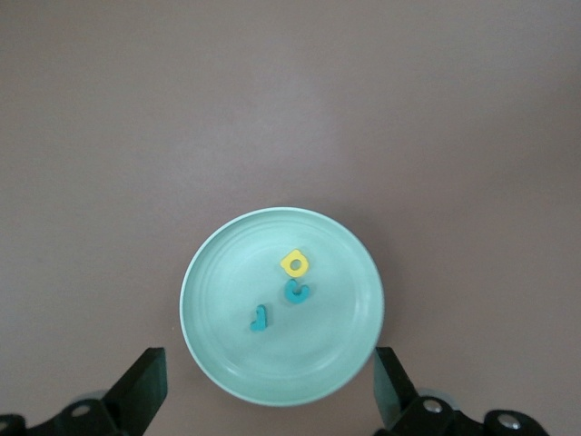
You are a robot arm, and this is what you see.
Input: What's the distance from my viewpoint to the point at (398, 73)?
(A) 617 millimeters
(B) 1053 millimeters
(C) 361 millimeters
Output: C
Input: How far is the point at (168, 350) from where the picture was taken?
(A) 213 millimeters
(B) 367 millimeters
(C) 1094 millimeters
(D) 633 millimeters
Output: B
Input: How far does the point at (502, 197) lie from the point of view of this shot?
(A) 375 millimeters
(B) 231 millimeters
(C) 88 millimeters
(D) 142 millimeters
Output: A
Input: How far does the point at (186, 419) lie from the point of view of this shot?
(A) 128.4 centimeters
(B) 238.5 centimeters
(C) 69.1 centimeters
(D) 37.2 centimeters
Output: D
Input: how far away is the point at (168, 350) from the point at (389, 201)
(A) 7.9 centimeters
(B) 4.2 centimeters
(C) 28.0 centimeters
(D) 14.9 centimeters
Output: C
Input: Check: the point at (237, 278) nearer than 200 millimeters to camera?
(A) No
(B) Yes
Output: A
